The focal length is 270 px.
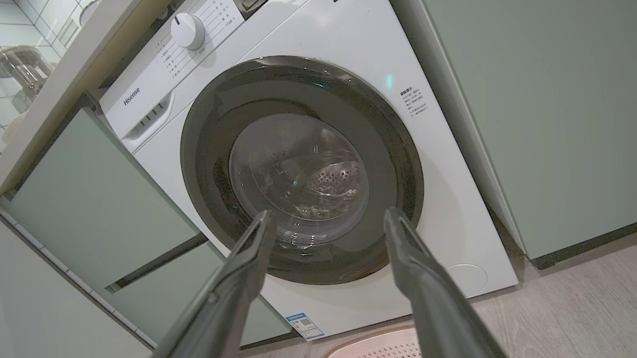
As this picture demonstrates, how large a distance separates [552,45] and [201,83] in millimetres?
593

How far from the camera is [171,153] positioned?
1.925 ft

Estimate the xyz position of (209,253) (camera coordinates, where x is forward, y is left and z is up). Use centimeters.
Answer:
(71.2, 28.3, -19.5)

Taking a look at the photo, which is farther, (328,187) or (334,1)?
(328,187)

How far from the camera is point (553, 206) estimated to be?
49.8cm

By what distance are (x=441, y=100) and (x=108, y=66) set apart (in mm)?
648

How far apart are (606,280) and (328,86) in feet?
2.258

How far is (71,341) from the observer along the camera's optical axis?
0.833 m

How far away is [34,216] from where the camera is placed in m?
0.764

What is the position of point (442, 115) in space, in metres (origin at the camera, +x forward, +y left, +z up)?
(0.450, -0.213, 0.108)

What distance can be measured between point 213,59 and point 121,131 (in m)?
0.286

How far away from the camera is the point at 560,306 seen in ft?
1.734

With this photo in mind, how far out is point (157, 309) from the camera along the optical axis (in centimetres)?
88.2

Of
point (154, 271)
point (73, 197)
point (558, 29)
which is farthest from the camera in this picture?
point (154, 271)

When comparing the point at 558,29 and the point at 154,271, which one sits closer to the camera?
the point at 558,29

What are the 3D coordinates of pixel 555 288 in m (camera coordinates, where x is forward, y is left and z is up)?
(0.562, -0.523, -0.243)

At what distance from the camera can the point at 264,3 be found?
0.427 meters

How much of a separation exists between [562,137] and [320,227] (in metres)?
0.497

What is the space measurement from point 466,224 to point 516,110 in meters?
0.236

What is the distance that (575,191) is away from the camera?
0.478 m

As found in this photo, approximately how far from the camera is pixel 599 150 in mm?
440

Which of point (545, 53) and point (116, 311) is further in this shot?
point (116, 311)

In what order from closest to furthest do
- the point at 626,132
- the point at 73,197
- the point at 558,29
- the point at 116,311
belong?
the point at 558,29, the point at 626,132, the point at 73,197, the point at 116,311
